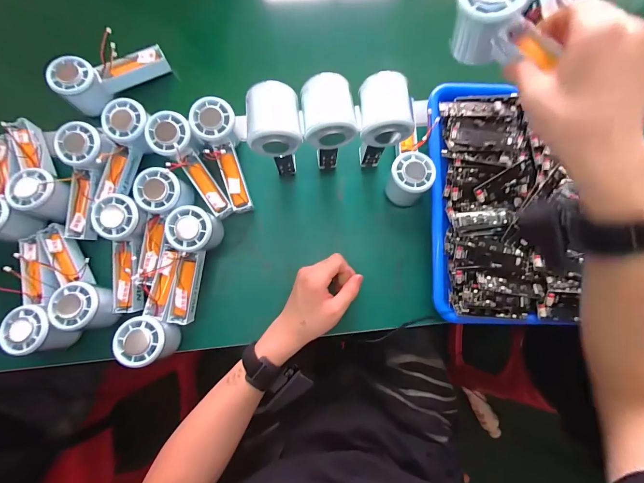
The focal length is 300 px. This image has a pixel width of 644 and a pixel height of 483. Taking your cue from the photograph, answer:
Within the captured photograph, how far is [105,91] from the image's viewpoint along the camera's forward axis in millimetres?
442

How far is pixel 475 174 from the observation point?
0.404 m

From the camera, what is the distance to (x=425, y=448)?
0.410 metres

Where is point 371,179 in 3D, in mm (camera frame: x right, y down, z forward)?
(75, -93, 453)

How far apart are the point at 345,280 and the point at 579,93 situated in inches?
10.85

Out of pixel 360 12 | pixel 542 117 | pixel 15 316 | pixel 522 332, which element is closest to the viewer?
pixel 542 117

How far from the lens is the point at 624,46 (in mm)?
203

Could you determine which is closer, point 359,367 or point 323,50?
point 359,367

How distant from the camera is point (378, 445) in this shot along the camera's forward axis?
0.406 m

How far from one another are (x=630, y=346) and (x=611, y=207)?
0.131 m

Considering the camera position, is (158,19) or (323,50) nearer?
(158,19)

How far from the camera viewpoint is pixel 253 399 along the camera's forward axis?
1.268ft

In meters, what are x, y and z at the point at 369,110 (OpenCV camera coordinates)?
(0.052, -0.143, 0.329)

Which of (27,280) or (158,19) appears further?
(158,19)

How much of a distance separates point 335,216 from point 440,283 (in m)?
0.176

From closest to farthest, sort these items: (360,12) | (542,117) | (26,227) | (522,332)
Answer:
(542,117)
(26,227)
(522,332)
(360,12)

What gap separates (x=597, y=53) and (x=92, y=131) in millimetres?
526

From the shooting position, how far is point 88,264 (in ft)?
1.354

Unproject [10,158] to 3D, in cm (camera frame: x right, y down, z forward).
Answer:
(-42.1, -11.2, 42.0)

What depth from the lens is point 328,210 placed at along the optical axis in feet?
1.478

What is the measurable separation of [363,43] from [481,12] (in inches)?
44.41

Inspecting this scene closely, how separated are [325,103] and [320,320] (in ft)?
0.813

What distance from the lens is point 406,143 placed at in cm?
42.4
